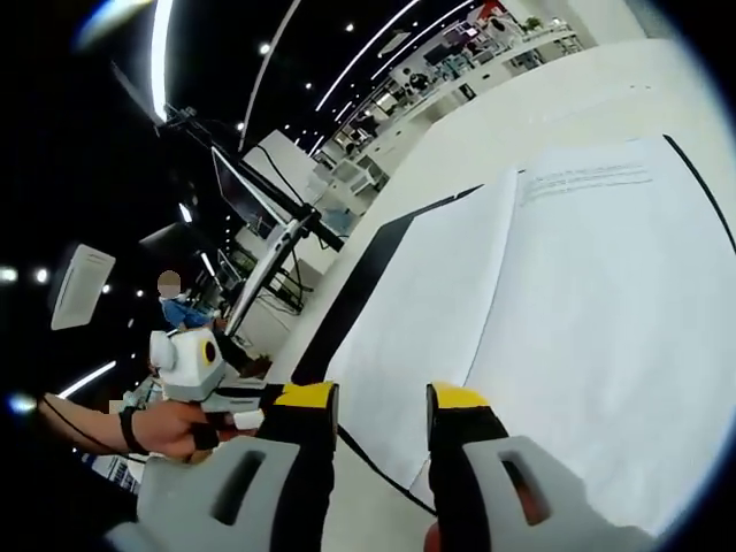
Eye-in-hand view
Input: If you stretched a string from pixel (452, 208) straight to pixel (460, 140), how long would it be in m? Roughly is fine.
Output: 0.30 meters
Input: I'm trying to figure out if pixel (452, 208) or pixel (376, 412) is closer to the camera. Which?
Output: pixel (376, 412)
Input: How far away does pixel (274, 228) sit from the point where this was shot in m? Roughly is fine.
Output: 0.50 meters
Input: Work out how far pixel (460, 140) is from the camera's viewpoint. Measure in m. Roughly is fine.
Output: 0.46 meters
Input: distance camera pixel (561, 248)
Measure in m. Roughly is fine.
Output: 0.13 meters
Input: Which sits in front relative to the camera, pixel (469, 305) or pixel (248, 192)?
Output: pixel (469, 305)
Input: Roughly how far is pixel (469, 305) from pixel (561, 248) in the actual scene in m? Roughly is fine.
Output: 0.08 meters
